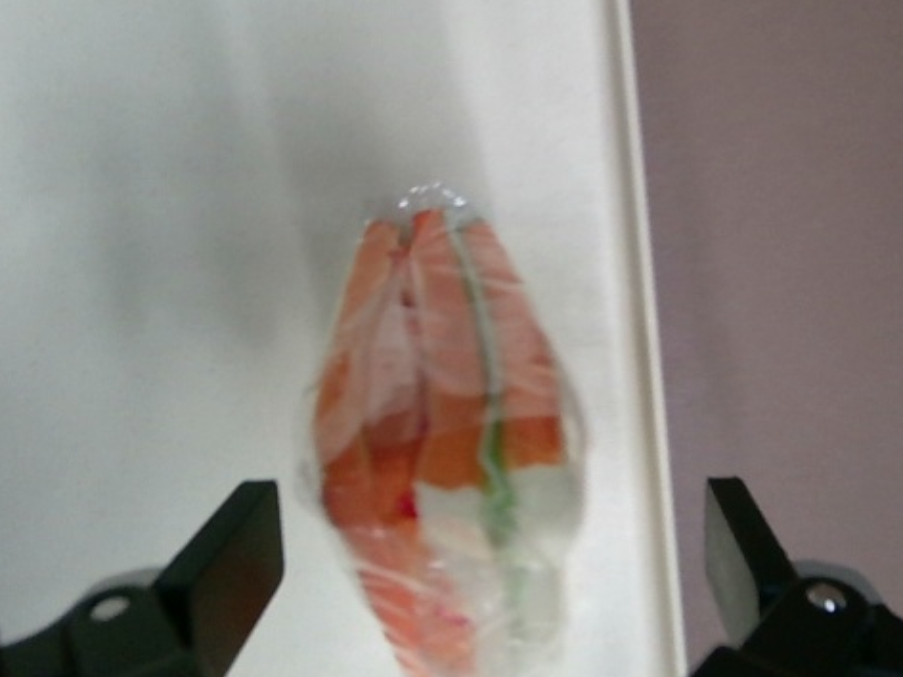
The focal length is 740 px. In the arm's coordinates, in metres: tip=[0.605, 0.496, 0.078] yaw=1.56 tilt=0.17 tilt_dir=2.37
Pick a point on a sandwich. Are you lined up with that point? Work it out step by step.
Sandwich: at (439, 444)
Spot straight below the gripper: (499, 487)
Error right in the picture ≈ -0.013 m
Error up in the picture ≈ 0.010 m
Picture right, in the arm's axes = (cos(yaw), sin(yaw)) = (cos(1.56), sin(1.56)) = (0.011, 1.000)
Picture up, in the arm's axes = (-sin(yaw), cos(yaw)) = (-1.000, 0.011)
Move = error right * picture right + error up * picture up = -0.013 * (0.011, 1.000) + 0.010 * (-1.000, 0.011) = (-0.010, -0.013) m
New position = tip + move = (0.605, 0.496) + (-0.010, -0.013) = (0.595, 0.483) m
Distance to move = sqrt((-0.010)^2 + (-0.013)^2) = 0.016 m
Lined up (within 0.02 m)? 0.016 < 0.02, so yes
